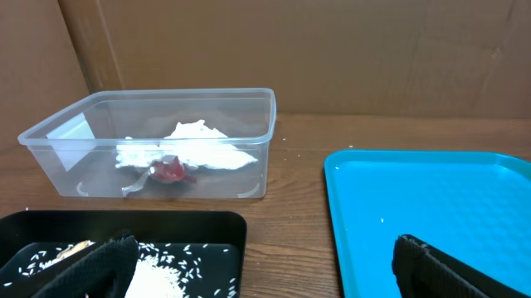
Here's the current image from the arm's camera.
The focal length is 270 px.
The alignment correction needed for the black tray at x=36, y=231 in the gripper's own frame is 26.0 cm left and 14.4 cm down.
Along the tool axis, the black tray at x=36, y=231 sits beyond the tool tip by 15.8 cm.
